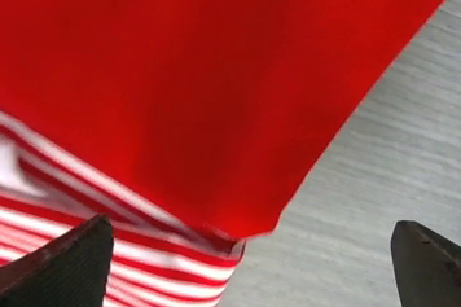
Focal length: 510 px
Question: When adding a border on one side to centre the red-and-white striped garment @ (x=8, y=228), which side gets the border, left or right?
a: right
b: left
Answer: b: left

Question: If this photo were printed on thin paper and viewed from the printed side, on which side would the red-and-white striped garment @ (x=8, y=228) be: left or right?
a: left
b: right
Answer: a: left

